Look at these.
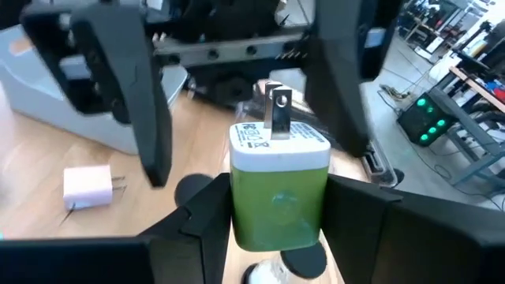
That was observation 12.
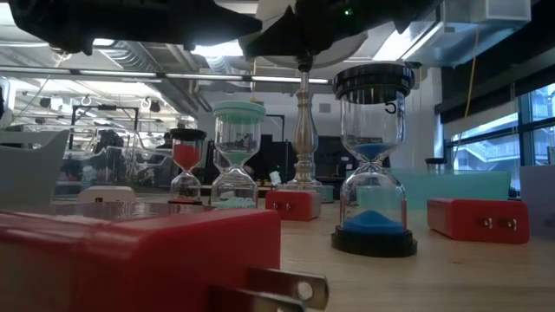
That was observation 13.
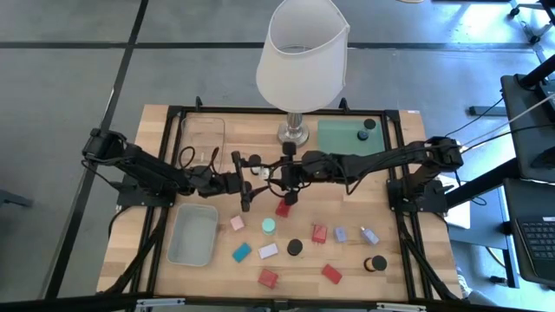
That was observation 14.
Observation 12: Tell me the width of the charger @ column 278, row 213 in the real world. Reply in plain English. Measured across, the charger @ column 278, row 213 comes to 3.1cm.
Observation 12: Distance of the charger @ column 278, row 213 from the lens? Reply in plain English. The camera sees the charger @ column 278, row 213 at a depth of 8.3cm.
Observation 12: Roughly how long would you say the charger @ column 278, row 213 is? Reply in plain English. Along its longest axis, the charger @ column 278, row 213 measures 5.6cm.
